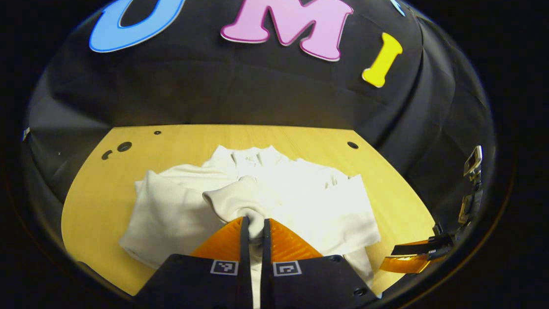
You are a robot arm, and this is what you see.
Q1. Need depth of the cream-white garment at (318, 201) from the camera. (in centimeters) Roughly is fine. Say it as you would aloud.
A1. Thirty-one centimetres.

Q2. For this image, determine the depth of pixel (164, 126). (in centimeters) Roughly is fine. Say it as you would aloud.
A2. Forty-five centimetres.

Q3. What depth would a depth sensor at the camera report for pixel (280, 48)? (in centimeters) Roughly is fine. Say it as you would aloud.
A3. Thirty-two centimetres.

